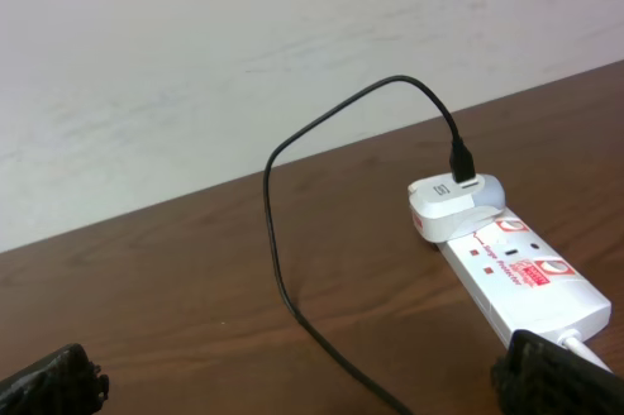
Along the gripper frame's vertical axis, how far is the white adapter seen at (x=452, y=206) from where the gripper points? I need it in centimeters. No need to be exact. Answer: 5 down
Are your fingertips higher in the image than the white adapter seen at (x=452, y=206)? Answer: no
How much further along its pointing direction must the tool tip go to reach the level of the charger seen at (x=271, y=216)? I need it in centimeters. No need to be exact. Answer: 37
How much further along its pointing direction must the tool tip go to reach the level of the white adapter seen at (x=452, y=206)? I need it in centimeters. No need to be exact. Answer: 22
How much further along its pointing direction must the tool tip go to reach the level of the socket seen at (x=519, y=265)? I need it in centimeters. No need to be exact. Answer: 18
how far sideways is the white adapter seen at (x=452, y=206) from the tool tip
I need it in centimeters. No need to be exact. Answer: 13 right
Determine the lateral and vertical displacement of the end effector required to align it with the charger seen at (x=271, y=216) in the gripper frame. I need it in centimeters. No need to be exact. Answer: 2 left, then 12 down
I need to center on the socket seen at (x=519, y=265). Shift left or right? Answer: right
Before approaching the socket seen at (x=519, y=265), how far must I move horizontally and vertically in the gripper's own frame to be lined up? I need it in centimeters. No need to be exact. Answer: 16 right, then 7 down
